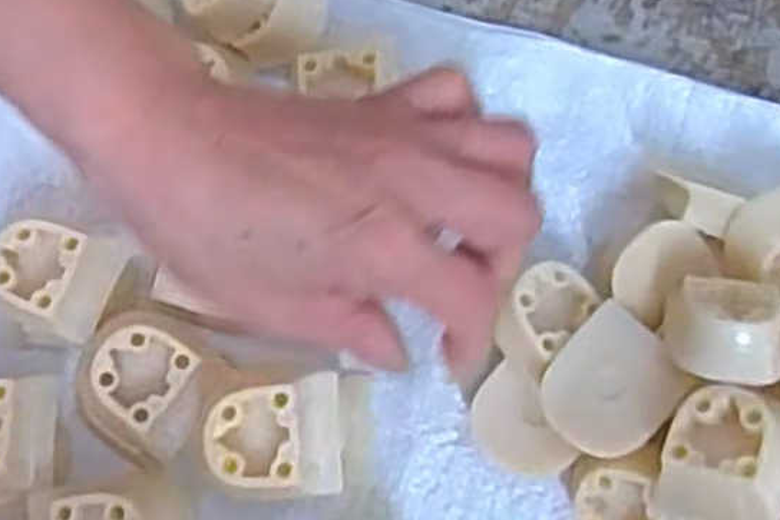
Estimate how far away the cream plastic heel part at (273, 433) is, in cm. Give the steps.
Opposite edges: (202, 433), (342, 433)
Real size ~ 4.5 cm
Size in the image = 342 - 202 = 140 px
Focal length ~ 1070 px
Distance = focal length * real size / size in the image = 1070 * 4.5 / 140 = 34.4 cm
